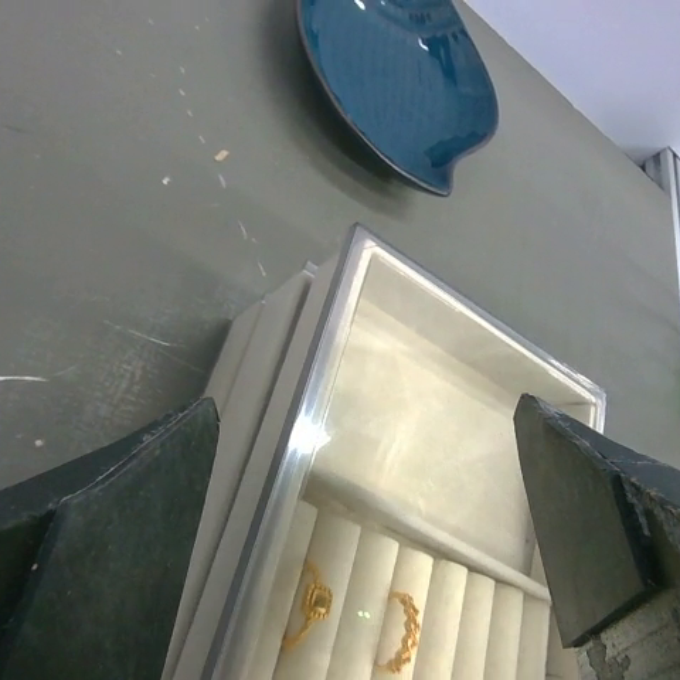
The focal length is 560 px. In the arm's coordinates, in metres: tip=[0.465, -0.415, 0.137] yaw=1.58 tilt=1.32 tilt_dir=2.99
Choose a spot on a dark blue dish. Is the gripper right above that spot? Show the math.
Dark blue dish: at (398, 64)
Where the gripper would land: (337, 423)
Error right in the image: about 0.086 m
Error up in the image: about 0.277 m
Image right, in the arm's axes = (cos(yaw), sin(yaw)) = (cos(1.58), sin(1.58)) = (-0.009, 1.000)
Image up, in the arm's axes = (-sin(yaw), cos(yaw)) = (-1.000, -0.009)
Move = error right * image right + error up * image up = 0.086 * (-0.009, 1.000) + 0.277 * (-1.000, -0.009) = (-0.278, 0.084) m
New position = tip + move = (0.465, -0.415) + (-0.278, 0.084) = (0.187, -0.331) m
Distance to move = sqrt((-0.278)^2 + 0.084^2) = 0.290 m
Lined up (within 0.02 m)? 0.290 >= 0.02, so no
